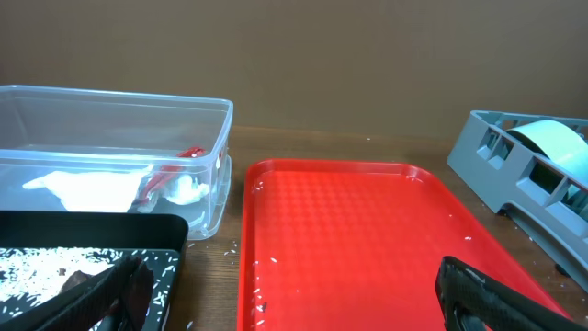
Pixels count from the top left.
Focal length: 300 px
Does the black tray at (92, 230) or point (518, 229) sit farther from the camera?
Point (518, 229).
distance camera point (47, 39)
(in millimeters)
508 millimeters.
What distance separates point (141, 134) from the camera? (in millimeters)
441 millimeters.
